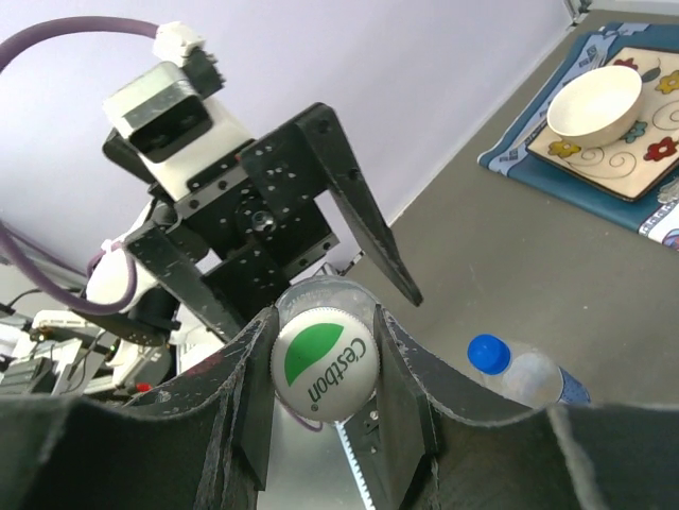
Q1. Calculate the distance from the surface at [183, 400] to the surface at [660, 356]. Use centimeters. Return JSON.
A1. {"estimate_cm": 53.7}

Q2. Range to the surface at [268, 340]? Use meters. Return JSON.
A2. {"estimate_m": 0.117}

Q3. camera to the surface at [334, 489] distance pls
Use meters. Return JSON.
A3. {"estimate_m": 0.656}

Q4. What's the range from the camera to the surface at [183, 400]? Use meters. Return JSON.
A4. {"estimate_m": 0.071}

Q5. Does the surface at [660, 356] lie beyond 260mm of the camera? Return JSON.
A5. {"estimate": true}

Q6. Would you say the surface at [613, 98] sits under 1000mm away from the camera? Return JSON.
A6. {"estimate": true}

